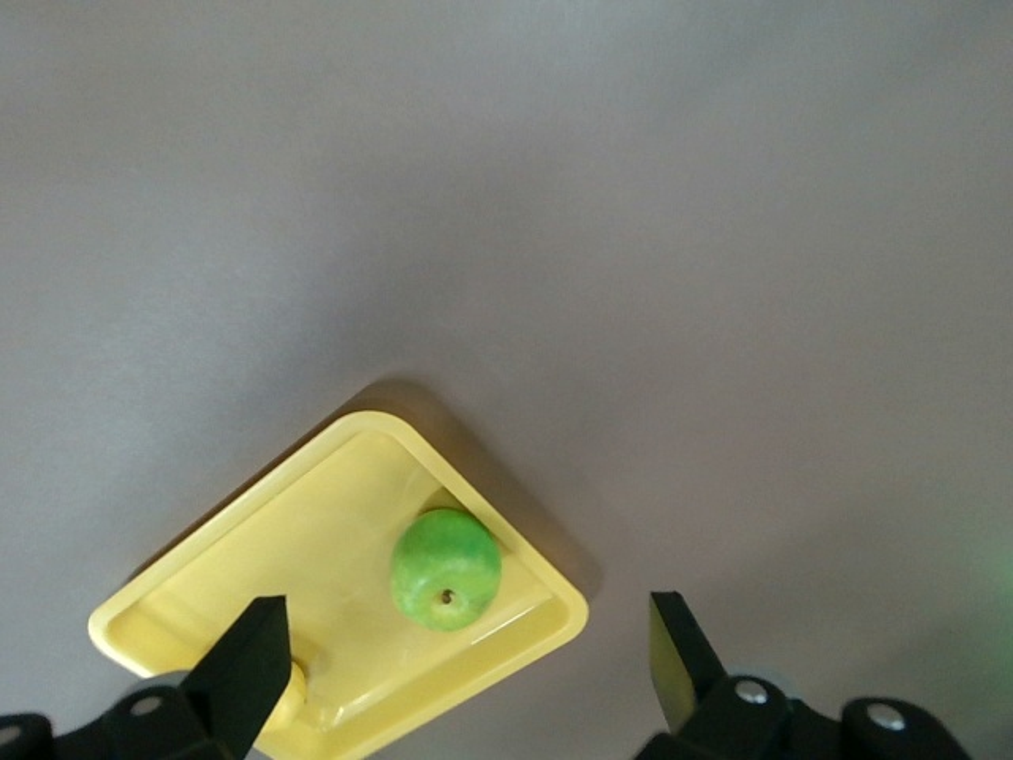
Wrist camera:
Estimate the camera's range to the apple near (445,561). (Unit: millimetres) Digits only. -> 412
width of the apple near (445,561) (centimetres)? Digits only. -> 8.0
